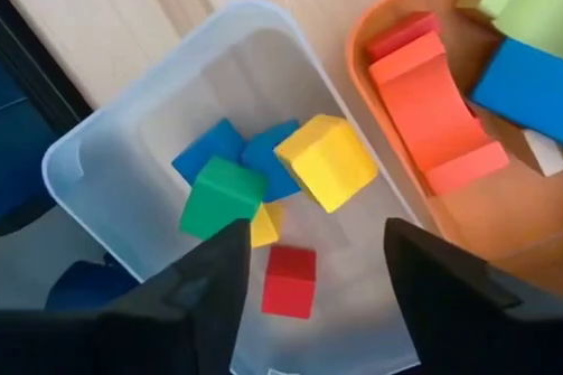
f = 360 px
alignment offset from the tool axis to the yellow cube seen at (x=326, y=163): right: 0.4 cm; up: 0.7 cm
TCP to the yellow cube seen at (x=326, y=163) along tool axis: 4.5 cm
